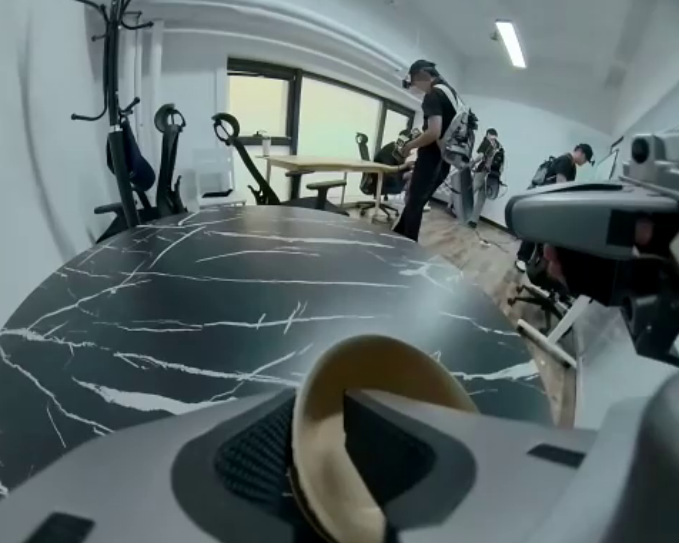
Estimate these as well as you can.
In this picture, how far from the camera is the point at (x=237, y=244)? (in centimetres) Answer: Estimated at 36.5 cm.
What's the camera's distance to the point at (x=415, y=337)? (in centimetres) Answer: Roughly 23.7 cm.
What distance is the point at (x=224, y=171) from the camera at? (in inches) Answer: Close to 72.0 in.
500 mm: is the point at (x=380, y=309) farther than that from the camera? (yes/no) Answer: No
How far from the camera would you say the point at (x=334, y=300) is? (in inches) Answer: 10.7 in from the camera.
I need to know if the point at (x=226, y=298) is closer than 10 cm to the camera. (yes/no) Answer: No
